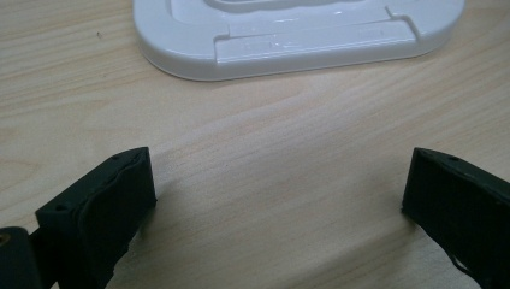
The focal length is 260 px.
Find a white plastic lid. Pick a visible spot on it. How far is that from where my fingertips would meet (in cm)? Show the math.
Where the fingertips would meet: pixel (278, 159), depth ≈ 11.2 cm
White plastic lid: pixel (211, 39), depth ≈ 11.7 cm
Forward = object depth - fingertip depth = 11.7 - 11.2 = 0.5 cm
Right of the fingertips ≈ -3.0 cm
Down from the fingertips ≈ -5.4 cm
Straight-line distance = sqrt(forward^2 + right^2 + down^2) = sqrt(0.5^2 + (-3.0)^2 + (-5.4)^2) = 6.2 cm
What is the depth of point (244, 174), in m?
0.102
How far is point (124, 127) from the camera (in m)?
0.112
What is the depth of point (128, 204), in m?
0.072
